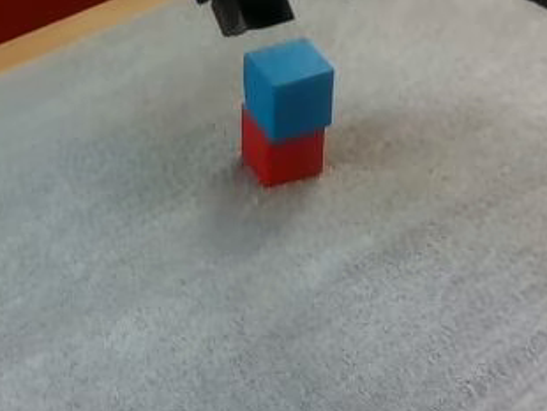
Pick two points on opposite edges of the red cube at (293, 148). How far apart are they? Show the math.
Physical size ≈ 4.9 cm
Edges: (242, 148), (322, 148)
Size in pixels = 322 - 242 = 80 px
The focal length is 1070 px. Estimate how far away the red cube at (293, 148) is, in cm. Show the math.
Distance = focal length · physical size / size in pixels = 1070 · 4.9 / 80 = 65.5 cm
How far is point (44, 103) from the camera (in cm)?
73.2
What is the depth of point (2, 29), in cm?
114.6
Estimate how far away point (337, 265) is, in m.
0.60
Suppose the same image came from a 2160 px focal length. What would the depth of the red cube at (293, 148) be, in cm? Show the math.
Distance = focal length · physical size / size in pixels = 2160 · 4.9 / 80 = 132.3 cm
